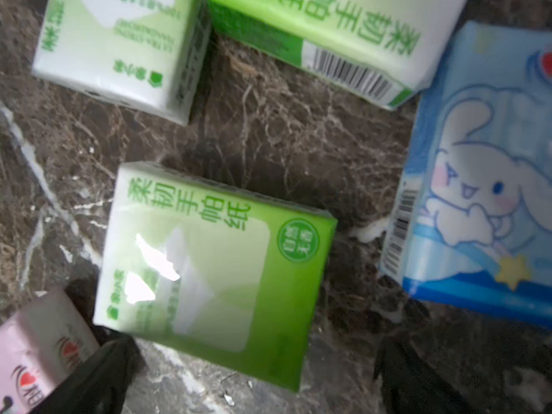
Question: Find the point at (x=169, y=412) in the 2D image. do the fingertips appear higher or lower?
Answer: Higher

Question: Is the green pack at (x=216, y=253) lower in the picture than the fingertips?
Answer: No

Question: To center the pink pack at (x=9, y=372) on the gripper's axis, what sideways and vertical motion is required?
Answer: Left: 8.9 cm; down: 1.4 cm

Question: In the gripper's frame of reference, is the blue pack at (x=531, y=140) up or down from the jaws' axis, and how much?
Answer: Up: 6.6 cm

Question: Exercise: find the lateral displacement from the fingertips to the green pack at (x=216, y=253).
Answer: Left: 1.1 cm

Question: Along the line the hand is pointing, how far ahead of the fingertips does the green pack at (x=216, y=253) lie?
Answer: 0.8 cm

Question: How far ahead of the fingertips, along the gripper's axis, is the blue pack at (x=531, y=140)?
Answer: 0.9 cm

